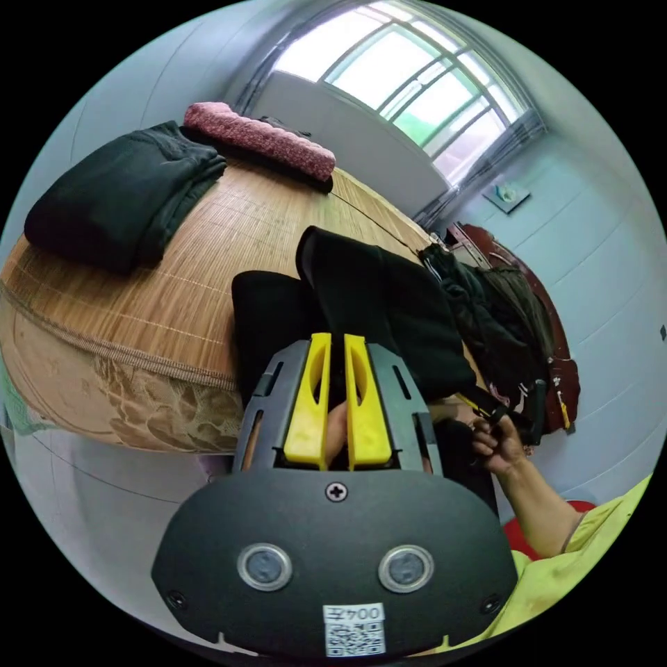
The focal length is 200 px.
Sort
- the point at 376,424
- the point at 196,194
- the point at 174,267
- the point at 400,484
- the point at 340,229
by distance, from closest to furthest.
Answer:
the point at 400,484 → the point at 376,424 → the point at 174,267 → the point at 196,194 → the point at 340,229

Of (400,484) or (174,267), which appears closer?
(400,484)

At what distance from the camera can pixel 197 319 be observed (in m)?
0.193

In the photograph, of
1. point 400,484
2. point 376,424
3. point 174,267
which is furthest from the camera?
point 174,267

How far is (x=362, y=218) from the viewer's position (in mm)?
721

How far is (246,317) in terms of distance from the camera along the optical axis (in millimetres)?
184

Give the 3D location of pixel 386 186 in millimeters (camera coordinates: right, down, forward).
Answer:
(667, -1978, 2011)

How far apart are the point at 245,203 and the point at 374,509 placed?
0.515 meters

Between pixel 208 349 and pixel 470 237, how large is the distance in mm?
2819

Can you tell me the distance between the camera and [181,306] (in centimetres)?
18.6

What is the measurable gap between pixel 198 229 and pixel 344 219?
490 mm

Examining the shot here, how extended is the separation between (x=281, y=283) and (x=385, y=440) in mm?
196

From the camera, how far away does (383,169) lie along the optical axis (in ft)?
5.968

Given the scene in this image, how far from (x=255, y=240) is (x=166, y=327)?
225mm

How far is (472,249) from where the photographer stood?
5.833ft

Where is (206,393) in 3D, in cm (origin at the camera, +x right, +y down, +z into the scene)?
(-13.5, 5.6, 17.5)

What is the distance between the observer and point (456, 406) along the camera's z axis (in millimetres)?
443

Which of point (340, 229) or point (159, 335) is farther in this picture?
point (340, 229)

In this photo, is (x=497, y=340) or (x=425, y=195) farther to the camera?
(x=425, y=195)

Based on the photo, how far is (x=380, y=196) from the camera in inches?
57.46

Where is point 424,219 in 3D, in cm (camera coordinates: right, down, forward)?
(128.7, -174.4, 233.4)

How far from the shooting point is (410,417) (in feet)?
0.240

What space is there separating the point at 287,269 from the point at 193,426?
27.4cm
